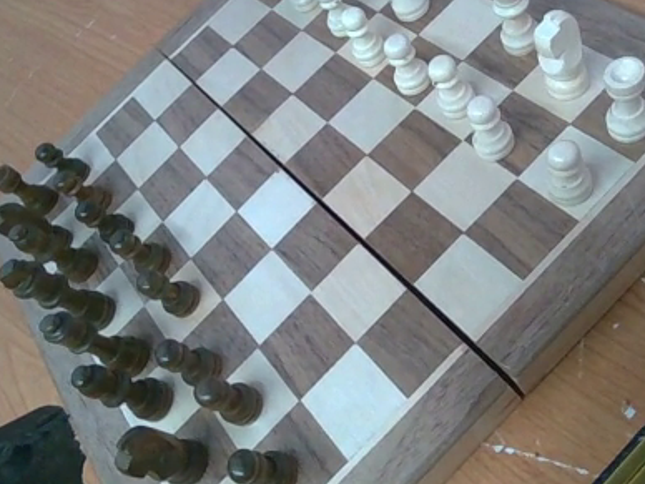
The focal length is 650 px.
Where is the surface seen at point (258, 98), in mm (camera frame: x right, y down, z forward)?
(-32, -72, 329)

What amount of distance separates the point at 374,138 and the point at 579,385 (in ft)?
0.431

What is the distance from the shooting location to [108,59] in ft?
1.486

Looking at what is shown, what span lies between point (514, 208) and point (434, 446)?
90 mm

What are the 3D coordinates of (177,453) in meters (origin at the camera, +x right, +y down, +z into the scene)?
(-0.052, 0.075, 0.239)

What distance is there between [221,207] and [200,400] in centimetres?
10.1

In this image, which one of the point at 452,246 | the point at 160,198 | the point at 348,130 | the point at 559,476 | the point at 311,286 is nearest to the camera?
the point at 559,476

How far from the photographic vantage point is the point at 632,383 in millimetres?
218

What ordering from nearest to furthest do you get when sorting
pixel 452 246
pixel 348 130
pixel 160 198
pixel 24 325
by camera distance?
pixel 452 246
pixel 348 130
pixel 160 198
pixel 24 325

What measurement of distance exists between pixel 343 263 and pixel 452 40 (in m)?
0.115

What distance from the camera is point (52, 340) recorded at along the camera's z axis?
25.6cm

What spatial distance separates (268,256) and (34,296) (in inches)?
3.81

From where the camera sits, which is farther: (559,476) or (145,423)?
(145,423)

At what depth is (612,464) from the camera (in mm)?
163

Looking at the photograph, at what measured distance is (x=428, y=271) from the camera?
24.3 cm

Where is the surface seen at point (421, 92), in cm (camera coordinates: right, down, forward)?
(4.4, -6.6, 28.4)

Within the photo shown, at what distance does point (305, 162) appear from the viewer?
0.971 feet

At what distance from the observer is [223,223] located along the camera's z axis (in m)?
0.302

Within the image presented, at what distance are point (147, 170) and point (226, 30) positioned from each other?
0.092 metres

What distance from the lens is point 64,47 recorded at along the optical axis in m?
0.485

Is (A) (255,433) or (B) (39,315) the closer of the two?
(A) (255,433)

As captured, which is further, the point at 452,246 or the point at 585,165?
the point at 452,246

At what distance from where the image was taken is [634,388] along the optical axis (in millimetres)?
217
